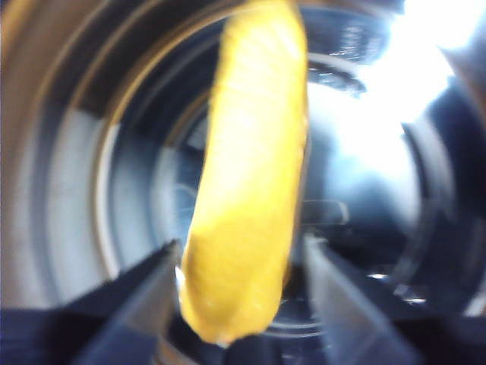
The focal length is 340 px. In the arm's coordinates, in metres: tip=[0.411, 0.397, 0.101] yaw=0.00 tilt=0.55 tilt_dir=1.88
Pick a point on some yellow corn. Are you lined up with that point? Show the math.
Yellow corn: at (247, 175)
Going straight down, the gripper lands at: (248, 247)
Offset right in the picture ≈ 0.002 m
Offset up in the picture ≈ 0.026 m
Picture right, in the arm's axes = (cos(yaw), sin(yaw)) = (cos(0.00), sin(0.00)) = (1.000, 0.000)
Picture up, in the arm's axes = (-sin(yaw), cos(yaw)) = (0.000, 1.000)
Move = offset right * picture right + offset up * picture up = 0.002 * (1.000, 0.000) + 0.026 * (0.000, 1.000) = (0.002, 0.026) m
Target = tip + move = (0.411, 0.397) + (0.002, 0.026) = (0.413, 0.423) m
Length of the move = sqrt(0.002^2 + 0.026^2) = 0.026 m
Lined up (within 0.02 m)? 0.026 >= 0.02, so no
